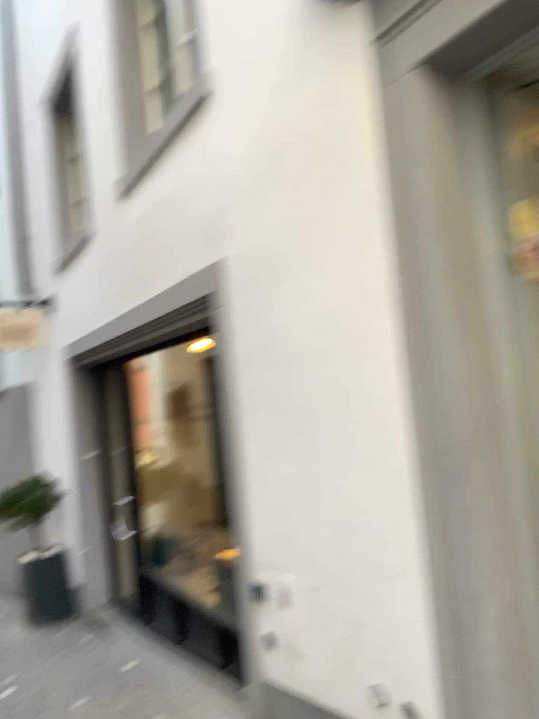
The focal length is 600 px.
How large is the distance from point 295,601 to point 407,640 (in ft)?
2.09

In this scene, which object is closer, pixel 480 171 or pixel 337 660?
pixel 480 171

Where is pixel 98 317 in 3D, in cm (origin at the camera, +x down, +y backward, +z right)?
(-26, -452, -127)

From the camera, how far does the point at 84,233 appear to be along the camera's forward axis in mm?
4758

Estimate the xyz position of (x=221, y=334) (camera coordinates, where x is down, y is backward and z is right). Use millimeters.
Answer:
(-81, -2787, -215)

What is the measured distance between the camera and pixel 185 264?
3.11 meters

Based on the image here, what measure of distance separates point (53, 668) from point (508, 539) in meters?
3.97

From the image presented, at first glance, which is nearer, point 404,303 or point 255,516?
point 404,303

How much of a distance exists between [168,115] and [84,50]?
1.50 m

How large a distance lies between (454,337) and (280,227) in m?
0.87

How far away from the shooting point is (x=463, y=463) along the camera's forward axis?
68.6 inches

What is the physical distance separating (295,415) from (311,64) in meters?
1.28

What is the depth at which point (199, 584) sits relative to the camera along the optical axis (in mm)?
4434

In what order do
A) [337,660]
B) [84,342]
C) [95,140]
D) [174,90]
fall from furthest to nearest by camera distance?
[84,342]
[95,140]
[174,90]
[337,660]

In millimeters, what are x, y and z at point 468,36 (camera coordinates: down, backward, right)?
(-855, -1637, 545)

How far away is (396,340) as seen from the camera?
188 cm

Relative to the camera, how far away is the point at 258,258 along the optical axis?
98.5 inches

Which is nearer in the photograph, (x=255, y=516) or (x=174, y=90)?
(x=255, y=516)

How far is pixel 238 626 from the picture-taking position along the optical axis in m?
2.85

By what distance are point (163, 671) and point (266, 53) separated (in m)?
3.82

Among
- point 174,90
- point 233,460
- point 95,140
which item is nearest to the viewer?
point 233,460

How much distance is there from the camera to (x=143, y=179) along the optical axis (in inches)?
143

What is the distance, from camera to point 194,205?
3.00 meters
